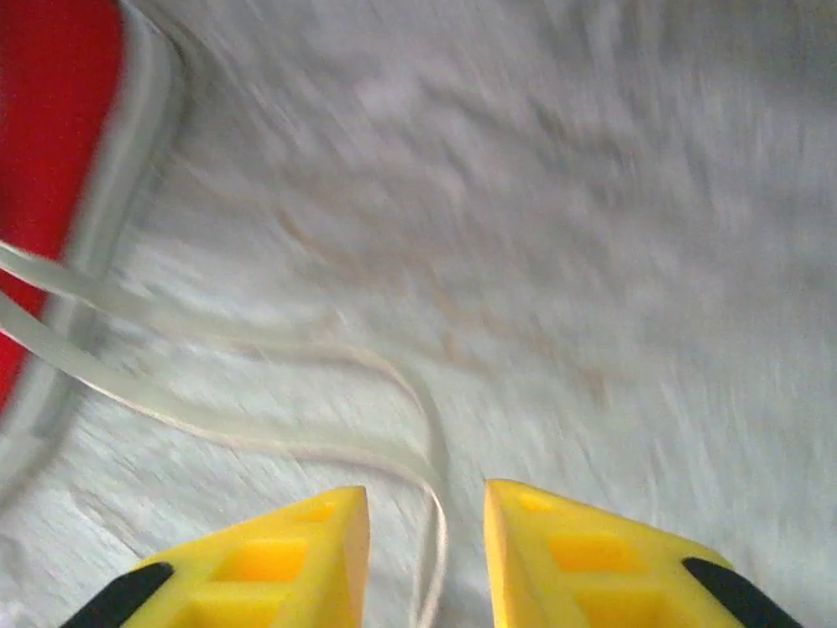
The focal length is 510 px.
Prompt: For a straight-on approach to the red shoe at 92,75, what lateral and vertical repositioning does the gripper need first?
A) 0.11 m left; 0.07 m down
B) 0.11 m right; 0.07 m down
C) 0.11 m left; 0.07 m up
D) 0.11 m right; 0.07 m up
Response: C)

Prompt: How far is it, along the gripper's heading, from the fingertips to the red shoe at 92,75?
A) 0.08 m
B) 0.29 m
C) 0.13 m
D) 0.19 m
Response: C)

